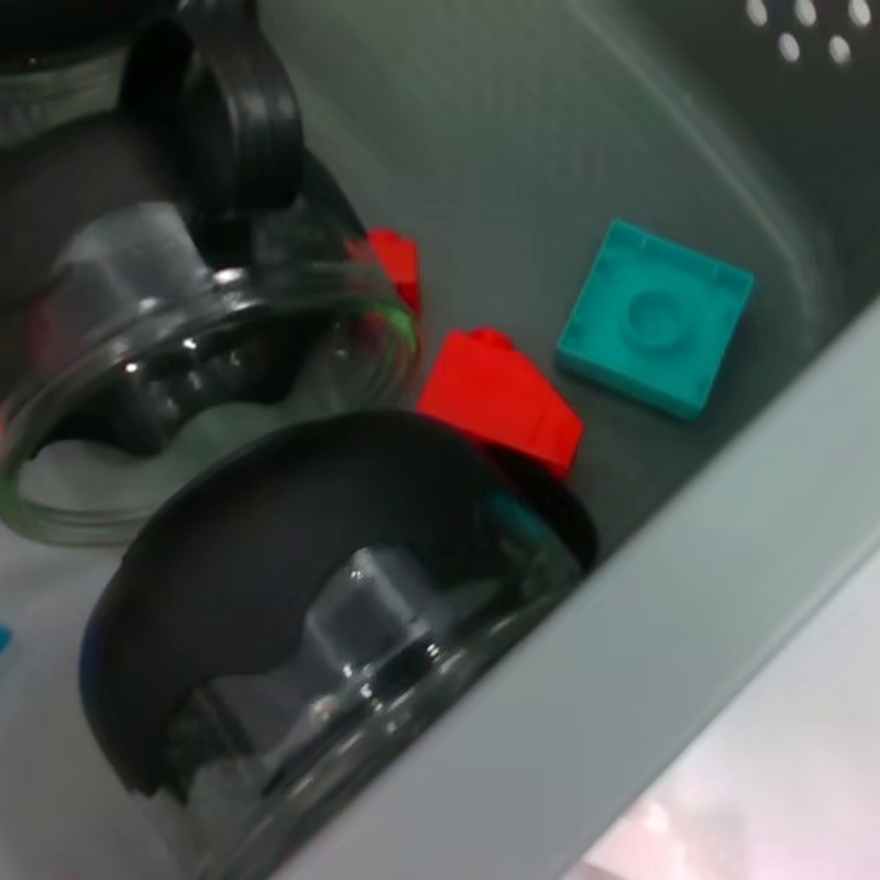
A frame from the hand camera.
<question>What distance is the storage bin at (758, 605) from the camera at? No need to be exact. Don't use digits.</question>
<answer>sixty-eight millimetres</answer>
<question>The teal block at (659, 321) from the storage bin at (758, 605), distance? No need to be exact. Don't use digits.</question>
<answer>one hundred sixty-nine millimetres</answer>
<question>Width across the teal block at (659, 321), please. No need to be exact. Don't use digits.</question>
<answer>thirty-two millimetres</answer>
